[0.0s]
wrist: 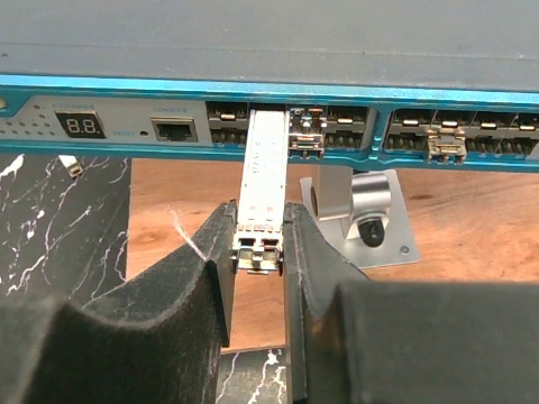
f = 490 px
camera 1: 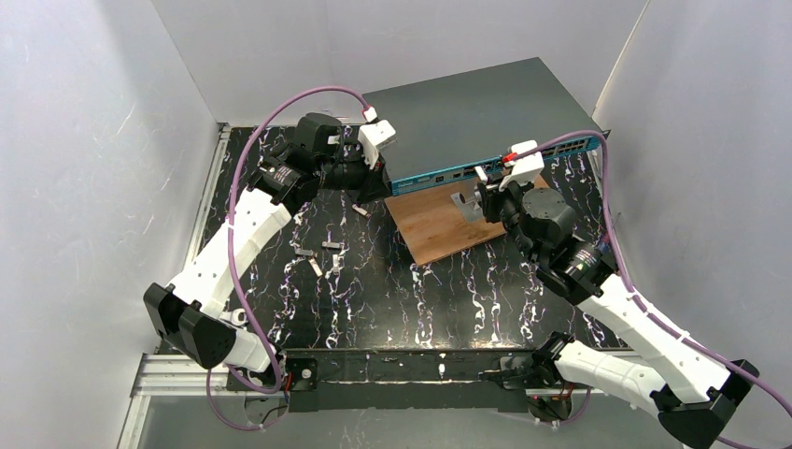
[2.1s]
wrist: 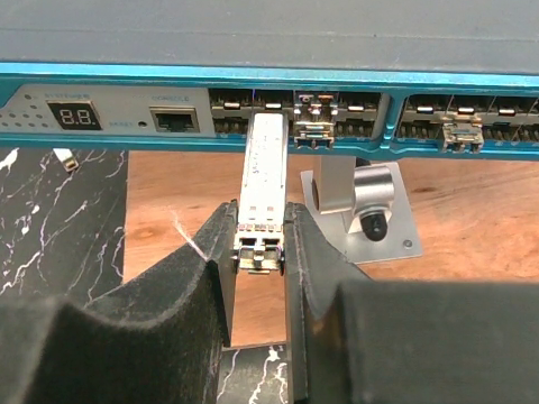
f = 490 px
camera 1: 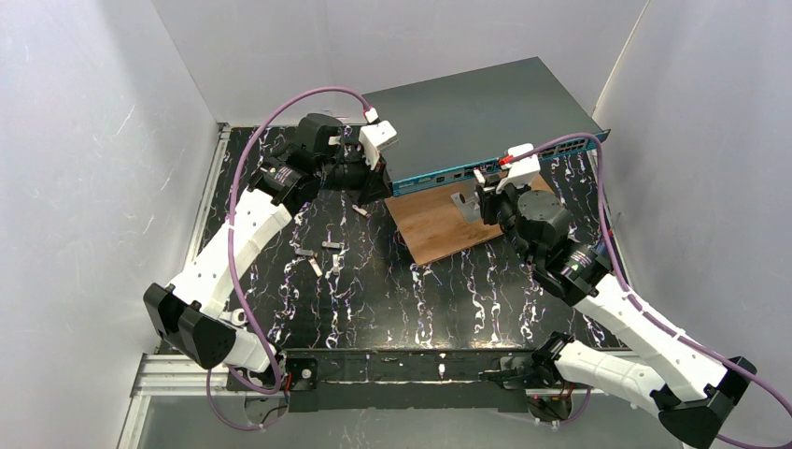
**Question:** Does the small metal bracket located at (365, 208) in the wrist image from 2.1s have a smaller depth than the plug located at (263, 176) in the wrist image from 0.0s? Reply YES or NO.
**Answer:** NO.

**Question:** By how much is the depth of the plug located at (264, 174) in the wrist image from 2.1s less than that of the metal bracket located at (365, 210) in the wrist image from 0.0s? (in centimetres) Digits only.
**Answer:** 27.7

